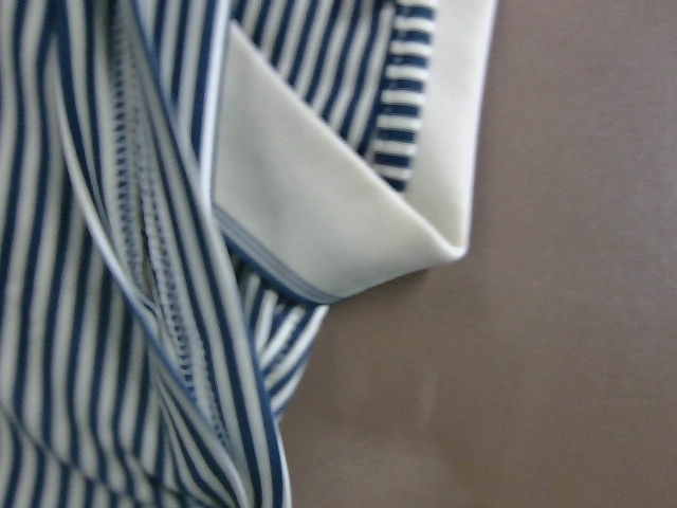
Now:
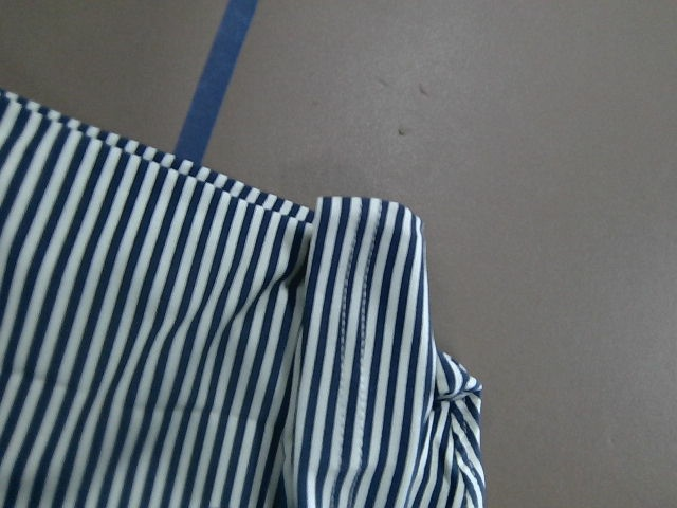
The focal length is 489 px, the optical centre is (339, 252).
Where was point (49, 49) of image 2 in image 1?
out of view
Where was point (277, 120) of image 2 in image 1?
out of view
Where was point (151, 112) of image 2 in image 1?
out of view
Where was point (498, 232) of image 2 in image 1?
out of view
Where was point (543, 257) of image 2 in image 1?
out of view
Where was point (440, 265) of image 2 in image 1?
out of view
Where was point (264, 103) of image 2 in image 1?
out of view
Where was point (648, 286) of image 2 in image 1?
out of view
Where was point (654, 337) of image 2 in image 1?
out of view
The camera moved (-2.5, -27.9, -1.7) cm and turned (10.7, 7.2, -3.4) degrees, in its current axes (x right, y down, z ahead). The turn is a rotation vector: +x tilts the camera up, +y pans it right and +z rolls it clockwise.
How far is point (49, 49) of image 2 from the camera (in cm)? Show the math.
Same point in image 1: out of view, so can't triangulate
Depth by eye: about 16.1 cm
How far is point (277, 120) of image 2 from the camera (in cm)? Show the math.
Same point in image 1: out of view, so can't triangulate
Depth by eye: about 18.3 cm
